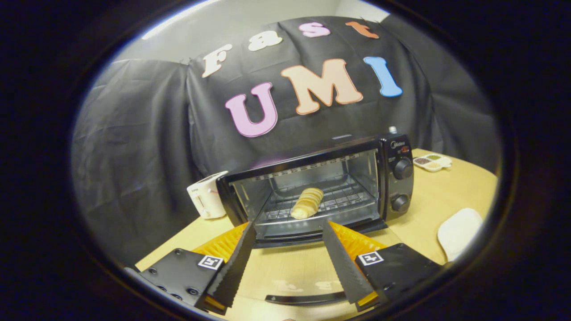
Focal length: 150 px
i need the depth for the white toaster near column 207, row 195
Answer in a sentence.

Along the camera's viewing axis, the white toaster near column 207, row 195 is 43.8 cm out.

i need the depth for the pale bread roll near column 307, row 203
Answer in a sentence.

Along the camera's viewing axis, the pale bread roll near column 307, row 203 is 26.5 cm out.

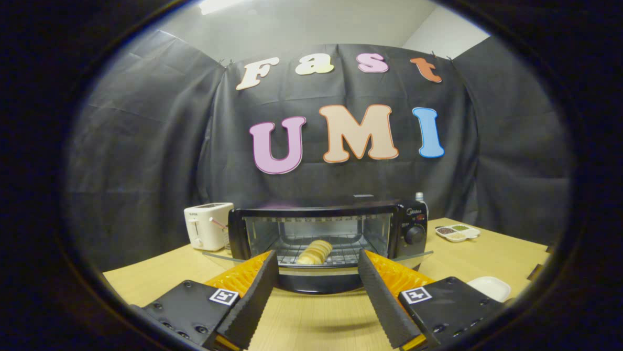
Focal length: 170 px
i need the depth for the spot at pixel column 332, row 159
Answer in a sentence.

Along the camera's viewing axis, the spot at pixel column 332, row 159 is 73.6 cm out.

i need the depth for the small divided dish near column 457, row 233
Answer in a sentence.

Along the camera's viewing axis, the small divided dish near column 457, row 233 is 41.2 cm out.

